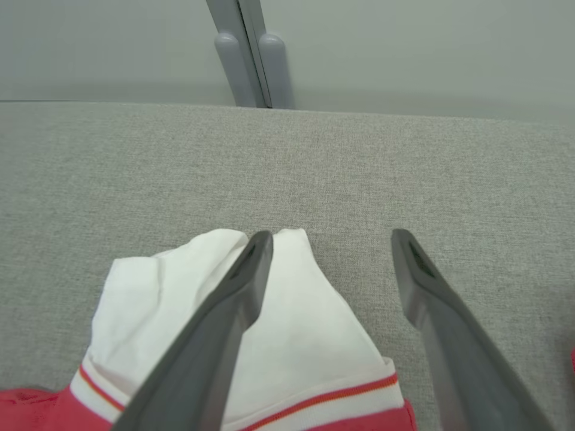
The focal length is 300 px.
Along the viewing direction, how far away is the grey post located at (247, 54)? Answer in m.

Approx. 0.471 meters

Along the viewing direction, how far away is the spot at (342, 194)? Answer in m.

Approx. 0.204 meters

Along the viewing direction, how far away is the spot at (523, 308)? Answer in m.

Approx. 0.163 meters

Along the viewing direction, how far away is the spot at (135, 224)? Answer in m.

Approx. 0.203 meters

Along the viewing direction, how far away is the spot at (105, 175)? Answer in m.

Approx. 0.223 meters

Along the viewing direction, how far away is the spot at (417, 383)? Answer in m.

Approx. 0.152 meters

